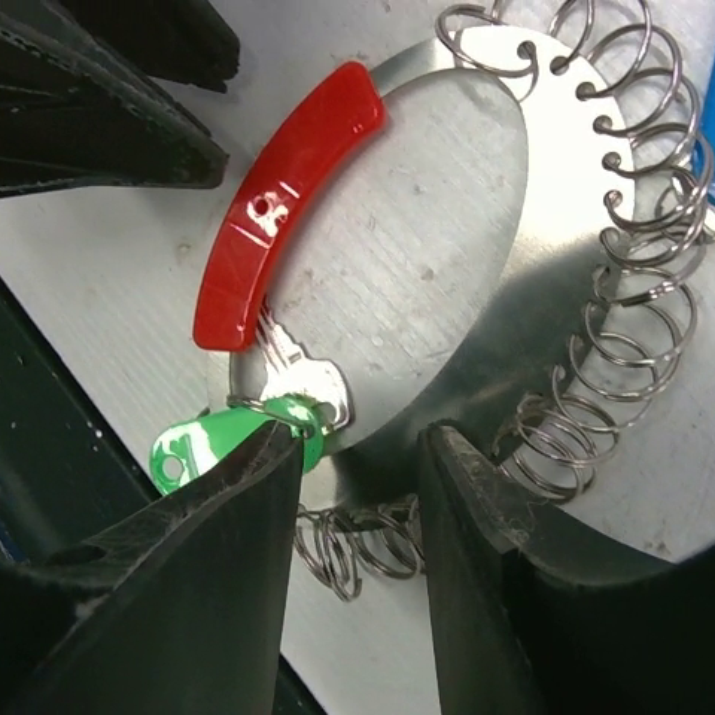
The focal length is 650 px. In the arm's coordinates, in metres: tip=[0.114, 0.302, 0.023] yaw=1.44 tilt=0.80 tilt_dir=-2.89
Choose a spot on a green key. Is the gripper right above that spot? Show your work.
Green key: pixel (195, 443)
Going straight down, the gripper lands at: (384, 417)
Gap right in the image ≈ -0.047 m
Gap up in the image ≈ -0.008 m
Image right, in the arm's axes = (cos(yaw), sin(yaw)) = (cos(1.44), sin(1.44)) = (0.130, 0.991)
Image up, in the arm's axes = (-sin(yaw), cos(yaw)) = (-0.991, 0.130)
Move = gap right × image right + gap up × image up = -0.047 × (0.130, 0.991) + (-0.008) × (-0.991, 0.130) = (0.002, -0.048) m
Goal = tip + move = (0.114, 0.302) + (0.002, -0.048) = (0.116, 0.254) m
Length of the move = √(0.002² + (-0.048)²) = 0.048 m
Lined up (within 0.02 m)? 0.048 ≥ 0.02, so no
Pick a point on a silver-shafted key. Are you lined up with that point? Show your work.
Silver-shafted key: pixel (297, 376)
Going straight down, the gripper lands at: (384, 417)
Gap right in the image ≈ -0.024 m
Gap up in the image ≈ 0.009 m
Image right, in the arm's axes = (cos(yaw), sin(yaw)) = (cos(1.44), sin(1.44)) = (0.130, 0.991)
Image up, in the arm's axes = (-sin(yaw), cos(yaw)) = (-0.991, 0.130)
Move = gap right × image right + gap up × image up = -0.024 × (0.130, 0.991) + 0.009 × (-0.991, 0.130) = (-0.012, -0.023) m
Goal = tip + move = (0.114, 0.302) + (-0.012, -0.023) = (0.102, 0.279) m
Length of the move = √((-0.012)² + (-0.023)²) = 0.026 m
Lined up (within 0.02 m)? 0.026 ≥ 0.02, so no
